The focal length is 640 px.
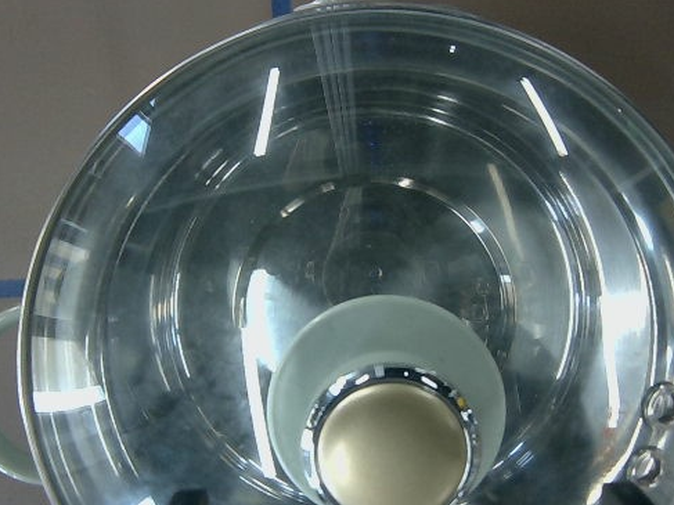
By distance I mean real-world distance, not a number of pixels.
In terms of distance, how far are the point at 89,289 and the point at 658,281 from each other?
19.7 cm

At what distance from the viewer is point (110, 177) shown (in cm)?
21.1

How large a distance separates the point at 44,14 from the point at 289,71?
0.656ft

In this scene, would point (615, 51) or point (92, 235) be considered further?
point (615, 51)

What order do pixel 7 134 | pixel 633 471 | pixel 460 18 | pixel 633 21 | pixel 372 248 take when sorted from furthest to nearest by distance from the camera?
pixel 7 134 → pixel 633 21 → pixel 372 248 → pixel 633 471 → pixel 460 18

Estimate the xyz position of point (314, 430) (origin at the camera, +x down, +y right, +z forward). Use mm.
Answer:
(45, -6, 162)

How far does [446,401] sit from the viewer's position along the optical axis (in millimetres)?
158

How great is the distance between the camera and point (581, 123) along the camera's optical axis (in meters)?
0.21

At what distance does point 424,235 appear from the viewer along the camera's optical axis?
0.881 ft

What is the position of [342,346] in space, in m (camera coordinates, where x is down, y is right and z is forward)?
(0.025, 0.002, 0.172)

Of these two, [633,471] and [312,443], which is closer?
[312,443]

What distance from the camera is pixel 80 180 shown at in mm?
206

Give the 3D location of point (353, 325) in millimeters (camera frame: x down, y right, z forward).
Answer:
(20, 5, 176)

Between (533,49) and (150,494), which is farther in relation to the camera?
(150,494)

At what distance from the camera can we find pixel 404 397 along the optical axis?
0.517 feet

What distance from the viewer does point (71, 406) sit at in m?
0.22

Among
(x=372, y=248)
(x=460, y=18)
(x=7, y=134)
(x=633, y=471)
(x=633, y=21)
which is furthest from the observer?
(x=7, y=134)

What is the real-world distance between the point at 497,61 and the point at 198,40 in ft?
0.61

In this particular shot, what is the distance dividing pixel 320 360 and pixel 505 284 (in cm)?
12.0

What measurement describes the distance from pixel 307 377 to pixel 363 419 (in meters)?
0.02

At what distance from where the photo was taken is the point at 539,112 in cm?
21.6

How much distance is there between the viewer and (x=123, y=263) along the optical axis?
0.751 ft

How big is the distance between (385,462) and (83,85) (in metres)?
0.28
